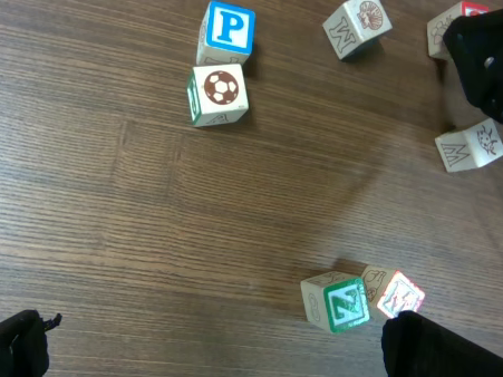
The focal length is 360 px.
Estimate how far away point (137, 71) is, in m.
0.239
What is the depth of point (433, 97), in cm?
29.7
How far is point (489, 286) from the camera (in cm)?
29.7
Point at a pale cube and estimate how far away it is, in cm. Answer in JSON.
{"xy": [334, 290], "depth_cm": 22.8}
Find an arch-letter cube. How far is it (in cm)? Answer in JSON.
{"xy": [395, 296], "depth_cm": 23.9}
